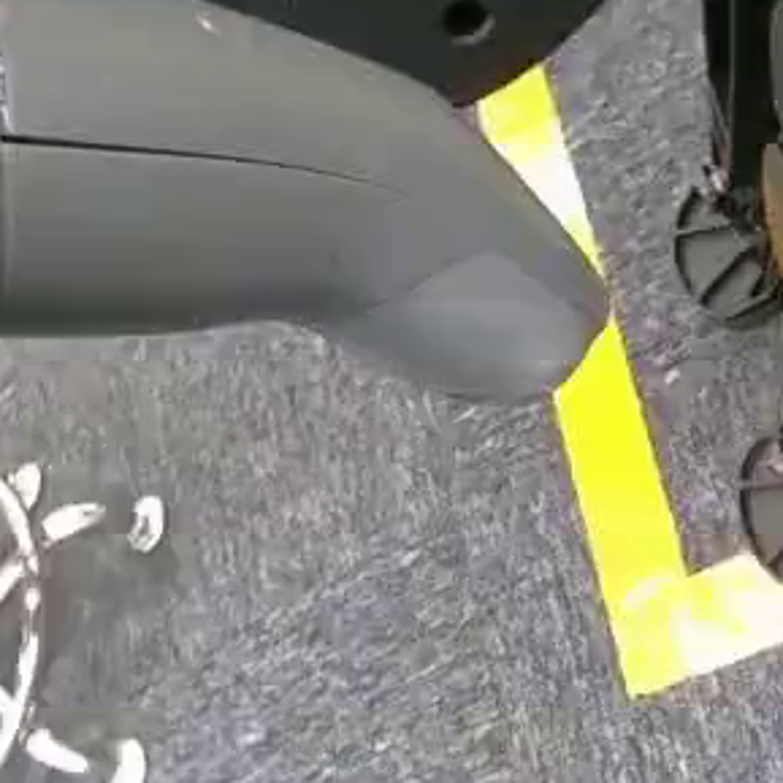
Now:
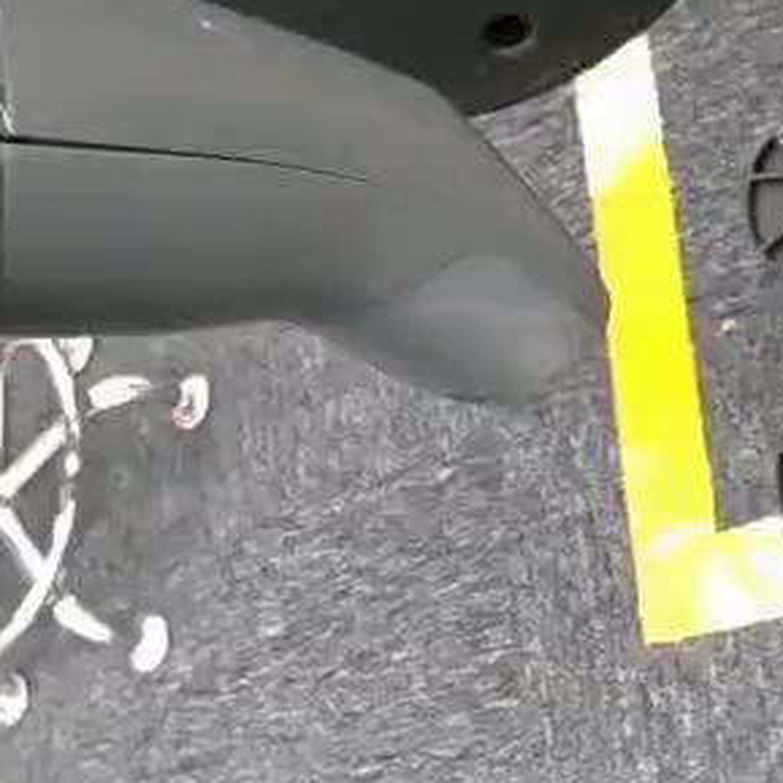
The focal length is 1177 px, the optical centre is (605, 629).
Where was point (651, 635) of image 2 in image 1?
[635, 688]
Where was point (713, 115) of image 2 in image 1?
[631, 181]
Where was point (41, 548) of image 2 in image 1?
[7, 686]
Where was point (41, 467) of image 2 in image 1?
[0, 604]
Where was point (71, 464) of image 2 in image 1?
[31, 598]
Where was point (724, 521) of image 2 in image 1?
[693, 565]
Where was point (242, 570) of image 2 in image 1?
[214, 682]
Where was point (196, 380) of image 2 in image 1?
[150, 502]
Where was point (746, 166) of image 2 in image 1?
[669, 224]
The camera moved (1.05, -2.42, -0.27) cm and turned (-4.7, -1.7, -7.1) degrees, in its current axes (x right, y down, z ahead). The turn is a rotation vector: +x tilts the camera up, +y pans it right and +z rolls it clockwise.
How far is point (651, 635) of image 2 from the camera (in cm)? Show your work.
Same point in image 1: (635, 688)
Lens distortion: small
Without the rotation = (635, 688) rotated by (4.7, 1.7, 7.1) degrees = (668, 597)
Disparity in y = 597 − 635 = -38 px
Pixels from centre = 597 − 629 = -32 px
Depth = (focal length × move down − pixels from centre × move ahead) / disparity = (1177 × (-2.42) − (-32) × (-0.27)) / (-38) = (-2848.34 − 8.64) / (-38) = -2856.98 / (-38) = 75.2 cm
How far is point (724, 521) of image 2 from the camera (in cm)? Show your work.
Same point in image 1: (693, 565)
Lens distortion: small
Without the rotation = (693, 565) rotated by (4.7, 1.7, 7.1) degrees = (742, 481)
Disparity in y = 481 − 521 = -40 px
Pixels from centre = 481 − 629 = -148 px
Depth = (focal length × move down − pixels from centre × move ahead) / disparity = (1177 × (-2.42) − (-148) × (-0.27)) / (-40) = (-2848.34 − 39.96) / (-40) = -2888.3 / (-40) = 72.2 cm
